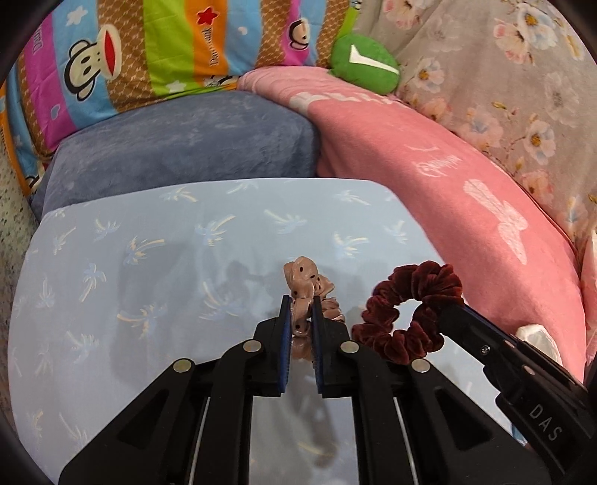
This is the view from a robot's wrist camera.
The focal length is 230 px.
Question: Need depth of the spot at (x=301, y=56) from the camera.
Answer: Estimated at 72.4 cm.

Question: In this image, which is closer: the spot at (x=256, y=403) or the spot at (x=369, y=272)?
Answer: I'd say the spot at (x=256, y=403).

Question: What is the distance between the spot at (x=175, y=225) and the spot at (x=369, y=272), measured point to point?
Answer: ~24.5 cm

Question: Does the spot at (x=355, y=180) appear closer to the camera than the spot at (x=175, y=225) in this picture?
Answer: no

